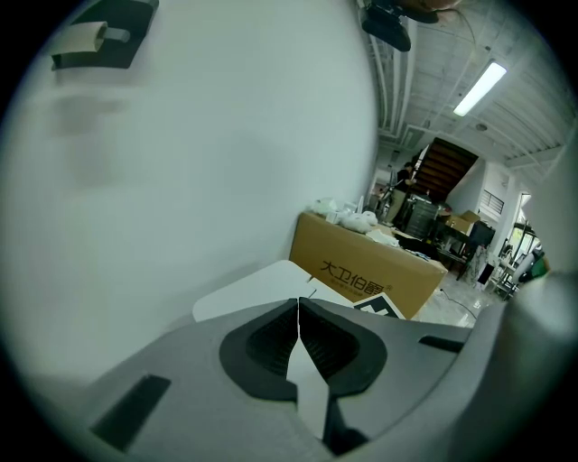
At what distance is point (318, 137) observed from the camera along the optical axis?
2.072 ft

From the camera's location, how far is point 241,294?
35.5 cm

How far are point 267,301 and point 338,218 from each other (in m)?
0.507

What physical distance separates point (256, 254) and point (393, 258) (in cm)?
60.5

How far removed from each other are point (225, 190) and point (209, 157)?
3.95 inches

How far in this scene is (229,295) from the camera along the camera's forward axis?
13.41 inches

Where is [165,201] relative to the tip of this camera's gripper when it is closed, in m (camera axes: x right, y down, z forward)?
(-0.280, -0.116, 0.120)

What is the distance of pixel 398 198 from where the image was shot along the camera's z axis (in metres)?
2.741

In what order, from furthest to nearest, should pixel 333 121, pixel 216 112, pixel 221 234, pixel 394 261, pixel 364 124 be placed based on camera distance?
pixel 364 124
pixel 333 121
pixel 394 261
pixel 221 234
pixel 216 112

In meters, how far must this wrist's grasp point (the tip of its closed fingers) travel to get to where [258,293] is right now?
0.314

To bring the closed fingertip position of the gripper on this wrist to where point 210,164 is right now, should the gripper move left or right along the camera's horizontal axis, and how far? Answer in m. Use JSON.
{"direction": "left", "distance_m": 0.206}

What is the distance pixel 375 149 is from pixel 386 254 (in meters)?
3.301

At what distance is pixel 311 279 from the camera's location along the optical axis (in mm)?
491

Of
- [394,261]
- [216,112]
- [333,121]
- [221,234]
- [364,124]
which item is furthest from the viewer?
[364,124]

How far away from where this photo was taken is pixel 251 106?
11.46 inches

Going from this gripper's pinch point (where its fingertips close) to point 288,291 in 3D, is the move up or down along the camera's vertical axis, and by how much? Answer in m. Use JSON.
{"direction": "down", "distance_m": 0.140}

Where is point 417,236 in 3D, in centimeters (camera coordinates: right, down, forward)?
(280.8, 13.9, 242.6)

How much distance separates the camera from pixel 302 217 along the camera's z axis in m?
0.739

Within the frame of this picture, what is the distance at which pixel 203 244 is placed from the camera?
348 millimetres

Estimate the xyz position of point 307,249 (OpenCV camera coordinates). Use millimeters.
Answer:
(86, 106, 757)

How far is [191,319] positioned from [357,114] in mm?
1840

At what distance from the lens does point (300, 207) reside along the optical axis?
745 millimetres

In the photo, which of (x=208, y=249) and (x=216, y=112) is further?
(x=208, y=249)

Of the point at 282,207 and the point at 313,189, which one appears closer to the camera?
the point at 282,207

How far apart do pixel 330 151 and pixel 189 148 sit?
0.833 metres

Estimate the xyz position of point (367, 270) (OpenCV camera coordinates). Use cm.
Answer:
(35.8, 19.0, 59.4)
